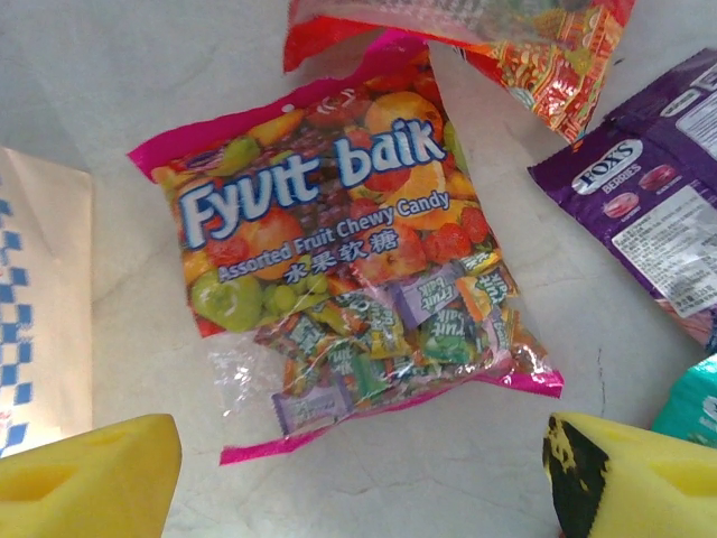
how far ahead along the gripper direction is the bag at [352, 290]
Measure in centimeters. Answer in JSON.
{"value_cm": 15.3}

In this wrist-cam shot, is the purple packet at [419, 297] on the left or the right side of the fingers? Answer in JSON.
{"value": "right"}

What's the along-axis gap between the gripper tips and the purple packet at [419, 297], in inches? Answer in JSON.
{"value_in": 5.9}

